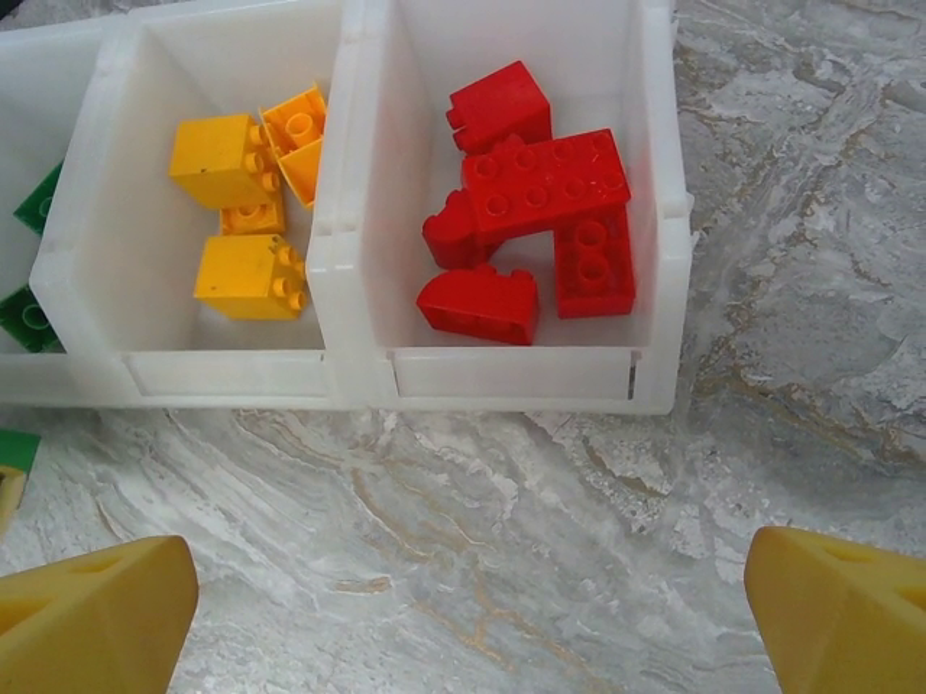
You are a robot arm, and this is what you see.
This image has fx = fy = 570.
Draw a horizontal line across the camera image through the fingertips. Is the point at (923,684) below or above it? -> below
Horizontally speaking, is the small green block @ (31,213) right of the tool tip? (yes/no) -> no
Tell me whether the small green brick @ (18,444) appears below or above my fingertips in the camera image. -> above
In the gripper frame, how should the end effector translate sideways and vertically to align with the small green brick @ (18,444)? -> left: 9.1 inches, down: 3.8 inches
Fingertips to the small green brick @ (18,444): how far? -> 12.0 inches
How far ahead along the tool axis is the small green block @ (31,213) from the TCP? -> 9.7 inches
